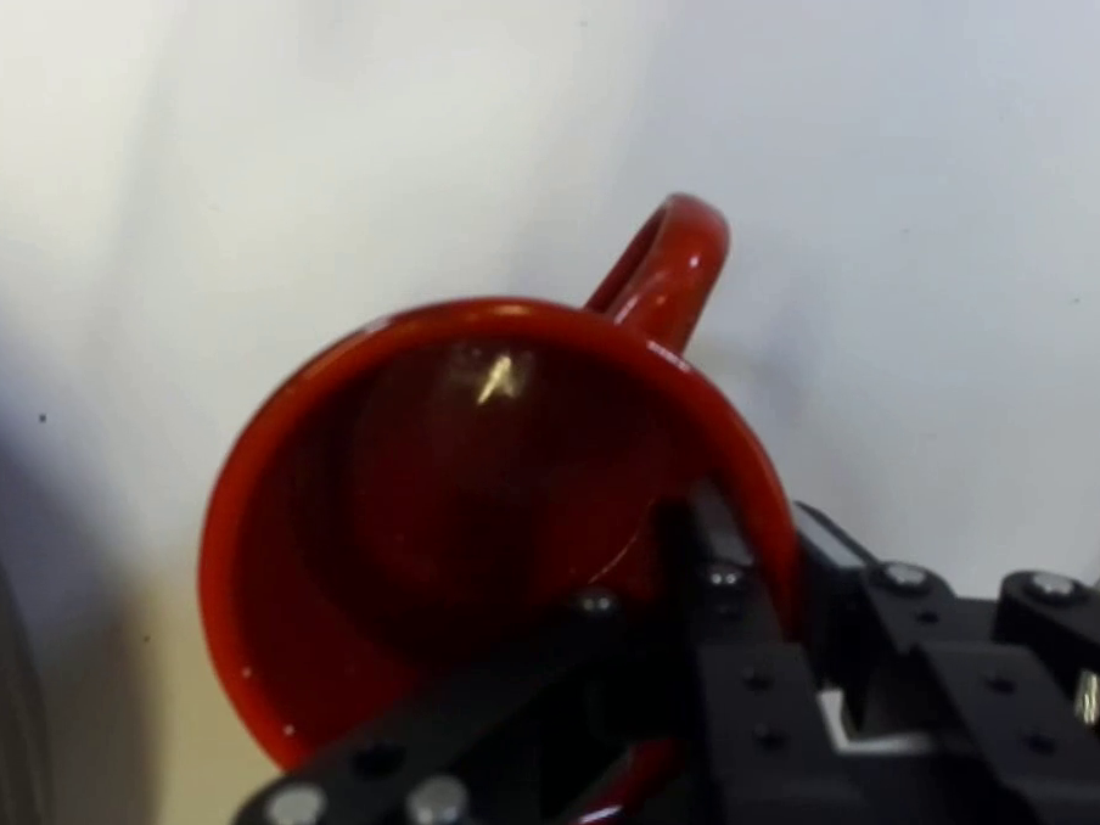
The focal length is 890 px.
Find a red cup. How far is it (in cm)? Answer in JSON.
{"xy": [452, 470], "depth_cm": 18.2}
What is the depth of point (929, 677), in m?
0.098
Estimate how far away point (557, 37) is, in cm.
20.0
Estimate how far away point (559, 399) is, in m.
0.180
